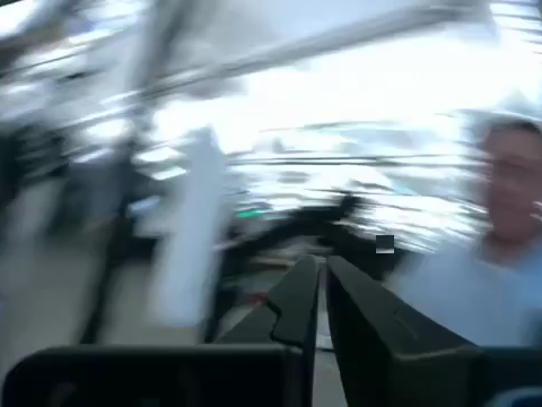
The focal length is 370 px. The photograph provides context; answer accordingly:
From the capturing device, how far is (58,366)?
0.036 metres

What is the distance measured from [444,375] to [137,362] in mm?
35

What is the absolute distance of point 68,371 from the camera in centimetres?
3.6

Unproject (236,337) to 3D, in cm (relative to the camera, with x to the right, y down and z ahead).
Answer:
(-0.6, 2.2, 6.0)

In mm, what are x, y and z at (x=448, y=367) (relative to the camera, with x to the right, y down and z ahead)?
(21, 19, 42)

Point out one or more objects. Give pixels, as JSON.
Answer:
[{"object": "person", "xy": [512, 226]}]

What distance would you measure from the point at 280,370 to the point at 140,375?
0.53 inches

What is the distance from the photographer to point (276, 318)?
6.7 centimetres

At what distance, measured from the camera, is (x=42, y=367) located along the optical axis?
3.6 centimetres

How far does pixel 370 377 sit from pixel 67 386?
51 mm

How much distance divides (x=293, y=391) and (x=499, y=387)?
2.1 centimetres

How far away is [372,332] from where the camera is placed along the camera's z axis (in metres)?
0.065

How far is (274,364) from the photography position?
0.035m

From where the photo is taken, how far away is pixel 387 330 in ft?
0.205

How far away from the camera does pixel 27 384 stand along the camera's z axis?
36 millimetres
